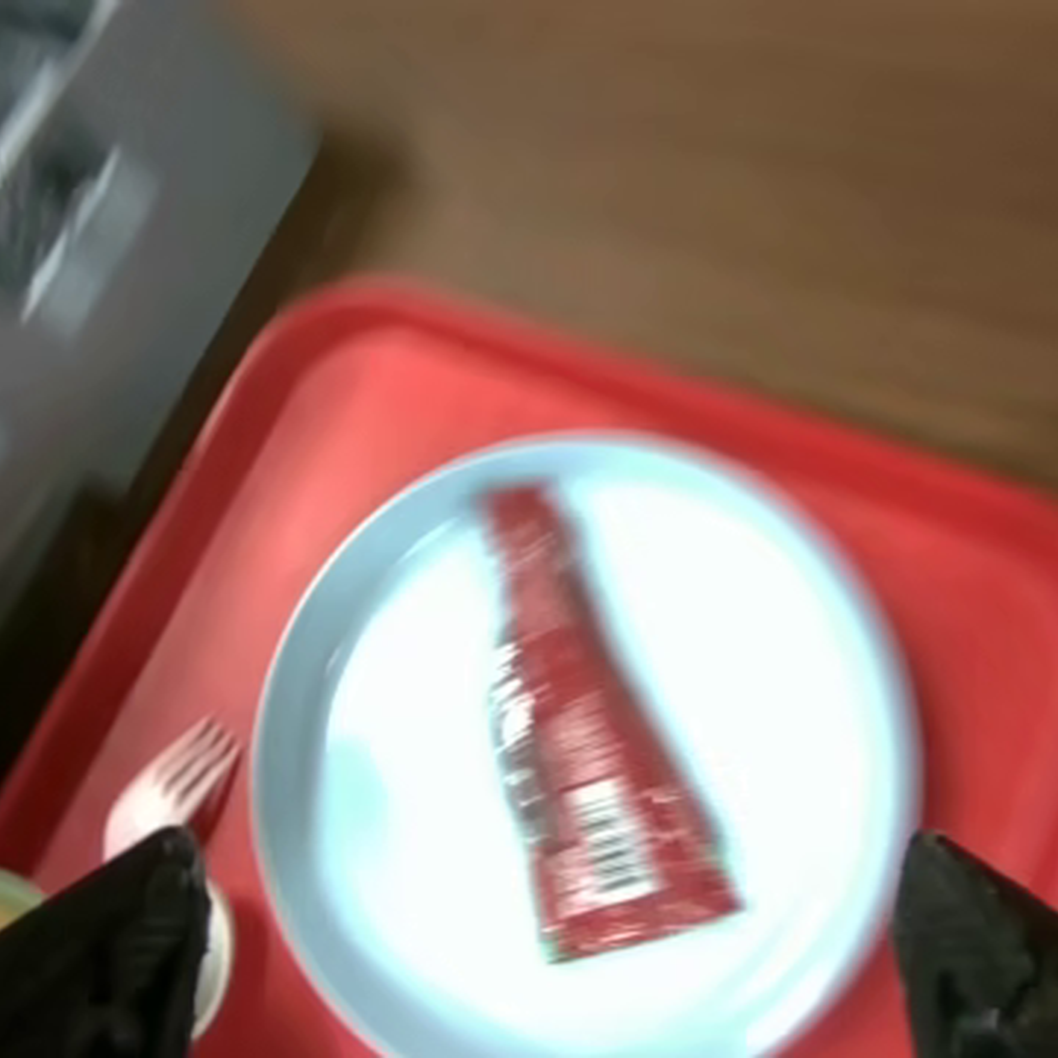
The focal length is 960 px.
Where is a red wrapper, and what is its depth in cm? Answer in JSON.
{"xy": [612, 818], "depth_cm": 26.0}
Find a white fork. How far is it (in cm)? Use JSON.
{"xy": [168, 794], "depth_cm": 29.9}
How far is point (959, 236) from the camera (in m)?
0.303
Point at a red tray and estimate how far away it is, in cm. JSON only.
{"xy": [392, 380], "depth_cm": 33.4}
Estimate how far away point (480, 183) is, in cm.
35.3
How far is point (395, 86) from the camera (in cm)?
37.6
